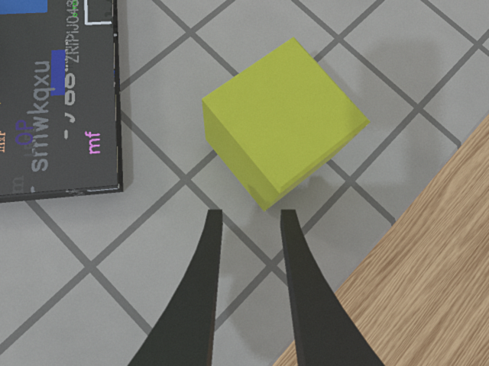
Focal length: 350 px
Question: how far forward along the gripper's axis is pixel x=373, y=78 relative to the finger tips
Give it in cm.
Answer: 9.1 cm

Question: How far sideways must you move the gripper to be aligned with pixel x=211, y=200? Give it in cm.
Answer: left by 1.8 cm

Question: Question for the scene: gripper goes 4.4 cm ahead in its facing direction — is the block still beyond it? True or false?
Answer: false

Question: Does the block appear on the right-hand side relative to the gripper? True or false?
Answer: true

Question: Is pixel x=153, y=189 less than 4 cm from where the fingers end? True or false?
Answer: false

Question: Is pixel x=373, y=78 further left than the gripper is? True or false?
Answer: false

